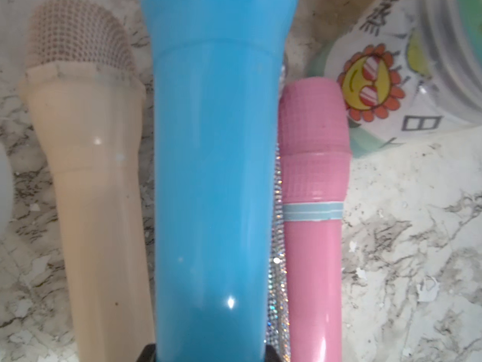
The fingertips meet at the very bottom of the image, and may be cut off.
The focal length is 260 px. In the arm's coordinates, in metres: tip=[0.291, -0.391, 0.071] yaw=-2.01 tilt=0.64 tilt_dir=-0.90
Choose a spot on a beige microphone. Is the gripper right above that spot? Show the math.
Beige microphone: at (93, 199)
Where the gripper would land: (205, 356)
Gap right in the picture ~ -0.042 m
Gap up in the picture ~ 0.056 m
Picture right, in the arm's axes = (cos(yaw), sin(yaw)) = (cos(-2.01), sin(-2.01)) = (-0.425, -0.905)
Picture up, in the arm's axes = (-sin(yaw), cos(yaw)) = (0.905, -0.425)
Move = gap right * picture right + gap up * picture up = -0.042 * (-0.425, -0.905) + 0.056 * (0.905, -0.425) = (0.069, 0.014) m
Target = tip + move = (0.291, -0.391) + (0.069, 0.014) = (0.360, -0.377) m
Length of the move = sqrt(0.069**2 + 0.014**2) = 0.070 m
Lined up (within 0.02 m)? 0.070 >= 0.02, so no
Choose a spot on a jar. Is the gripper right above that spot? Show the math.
Jar: at (391, 76)
Where the gripper would land: (205, 356)
Gap right in the picture ~ 0.087 m
Gap up in the picture ~ 0.112 m
Picture right, in the arm's axes = (cos(yaw), sin(yaw)) = (cos(-2.01), sin(-2.01)) = (-0.425, -0.905)
Picture up, in the arm's axes = (-sin(yaw), cos(yaw)) = (0.905, -0.425)
Move = gap right * picture right + gap up * picture up = 0.087 * (-0.425, -0.905) + 0.112 * (0.905, -0.425) = (0.064, -0.126) m
Target = tip + move = (0.291, -0.391) + (0.064, -0.126) = (0.355, -0.517) m
Length of the move = sqrt(0.064**2 + (-0.126)**2) = 0.141 m
Lined up (within 0.02 m)? 0.141 >= 0.02, so no
